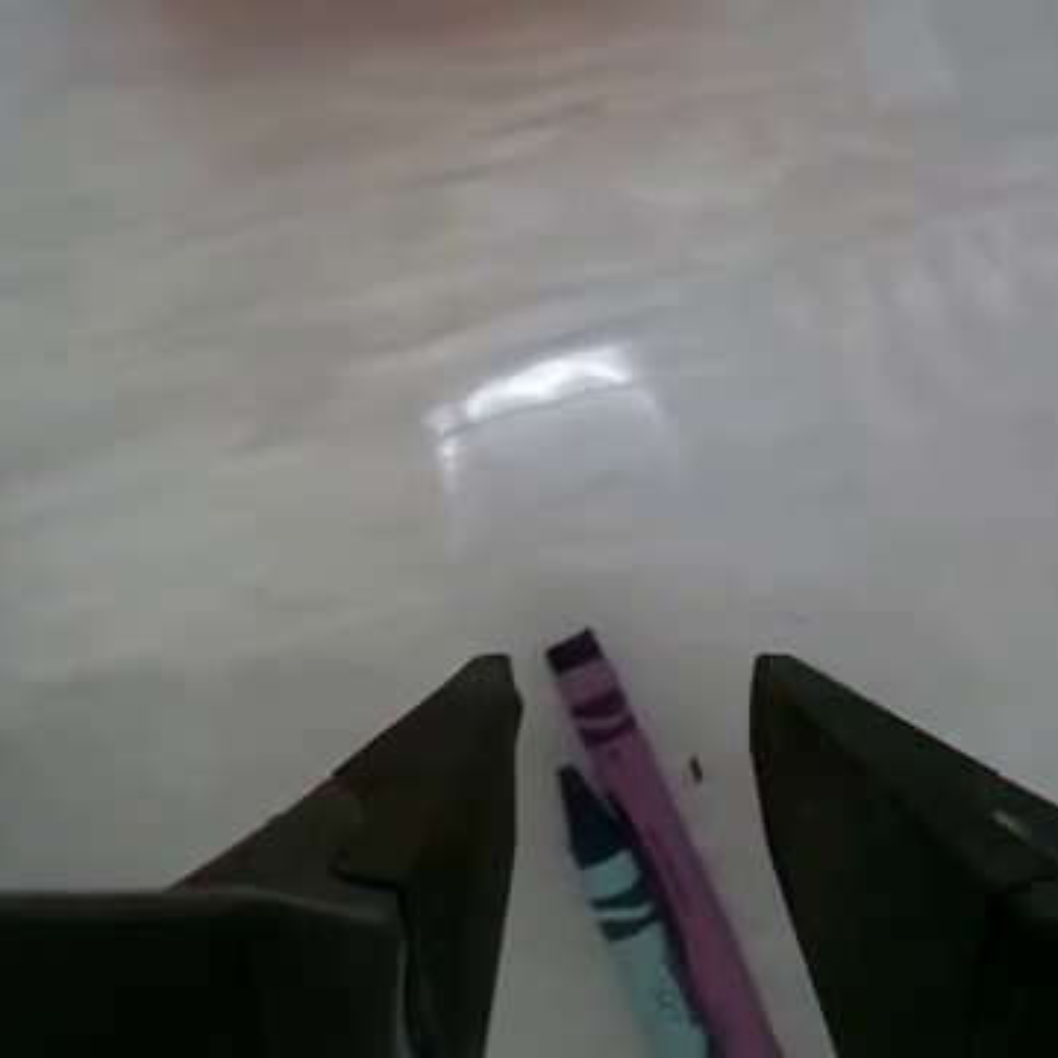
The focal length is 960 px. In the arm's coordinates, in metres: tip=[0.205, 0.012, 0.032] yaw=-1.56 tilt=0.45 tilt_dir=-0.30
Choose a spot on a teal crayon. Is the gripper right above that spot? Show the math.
Teal crayon: at (627, 909)
Spot straight below the gripper: (594, 690)
Error right in the image ≈ 0.004 m
Error up in the image ≈ -0.030 m
Image right, in the arm's axes = (cos(yaw), sin(yaw)) = (cos(-1.56), sin(-1.56)) = (0.011, -1.000)
Image up, in the arm's axes = (-sin(yaw), cos(yaw)) = (1.000, 0.011)
Move = error right · image right + error up · image up = 0.004 · (0.011, -1.000) + (-0.030) · (1.000, 0.011) = (-0.030, -0.004) m
Goal = tip + move = (0.205, 0.012) + (-0.030, -0.004) = (0.175, 0.008) m
Distance to move = √((-0.030)² + (-0.004)²) = 0.030 m
Lined up (within 0.02 m)? 0.030 ≥ 0.02, so no
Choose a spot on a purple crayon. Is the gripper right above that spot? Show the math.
Purple crayon: at (612, 736)
Spot straight below the gripper: (594, 690)
Error right in the image ≈ 0.003 m
Error up in the image ≈ -0.006 m
Image right, in the arm's axes = (cos(yaw), sin(yaw)) = (cos(-1.56), sin(-1.56)) = (0.011, -1.000)
Image up, in the arm's axes = (-sin(yaw), cos(yaw)) = (1.000, 0.011)
Move = error right · image right + error up · image up = 0.003 · (0.011, -1.000) + (-0.006) · (1.000, 0.011) = (-0.006, -0.003) m
Goal = tip + move = (0.205, 0.012) + (-0.006, -0.003) = (0.199, 0.009) m
Distance to move = √((-0.006)² + (-0.003)²) = 0.007 m
Lined up (within 0.02 m)? 0.007 < 0.02, so yes
